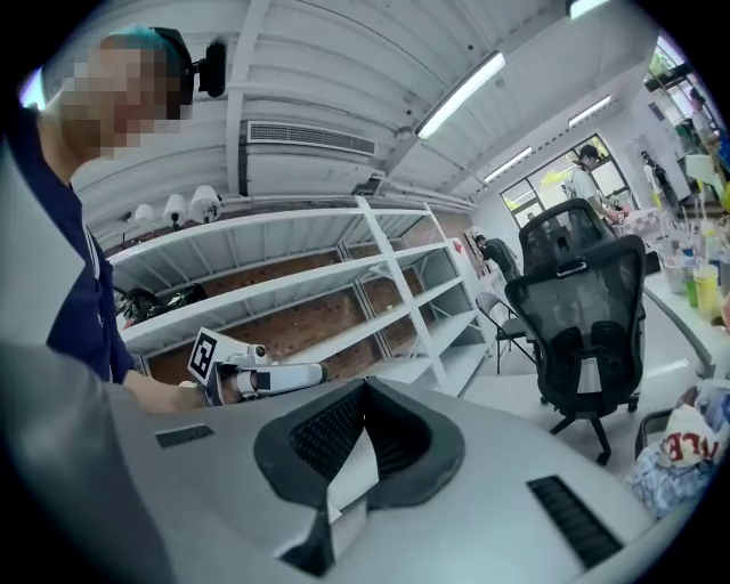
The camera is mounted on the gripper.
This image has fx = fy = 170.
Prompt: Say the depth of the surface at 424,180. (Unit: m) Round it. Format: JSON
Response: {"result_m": 2.85}

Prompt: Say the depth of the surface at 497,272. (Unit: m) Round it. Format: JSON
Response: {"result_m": 2.91}

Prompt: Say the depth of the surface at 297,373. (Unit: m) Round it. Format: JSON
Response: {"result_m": 0.17}

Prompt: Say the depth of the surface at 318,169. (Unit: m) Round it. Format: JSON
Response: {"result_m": 1.44}

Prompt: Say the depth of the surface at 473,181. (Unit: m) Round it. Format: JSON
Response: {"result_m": 3.44}

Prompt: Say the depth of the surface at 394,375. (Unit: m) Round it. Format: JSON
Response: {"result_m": 1.15}

